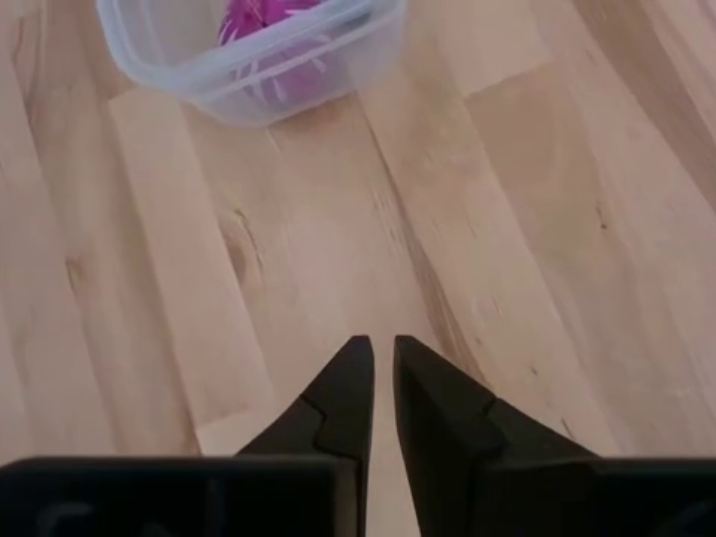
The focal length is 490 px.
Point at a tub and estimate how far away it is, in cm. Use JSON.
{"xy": [248, 54], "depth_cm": 17.2}
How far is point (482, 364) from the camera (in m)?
0.23
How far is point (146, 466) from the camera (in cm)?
3.5
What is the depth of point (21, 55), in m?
0.29
